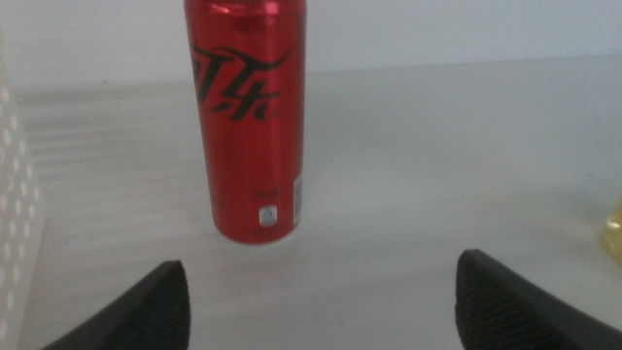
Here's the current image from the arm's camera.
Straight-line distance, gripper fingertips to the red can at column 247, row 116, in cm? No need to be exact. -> 12
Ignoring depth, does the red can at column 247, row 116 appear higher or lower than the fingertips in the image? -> higher
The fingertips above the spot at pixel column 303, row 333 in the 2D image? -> yes
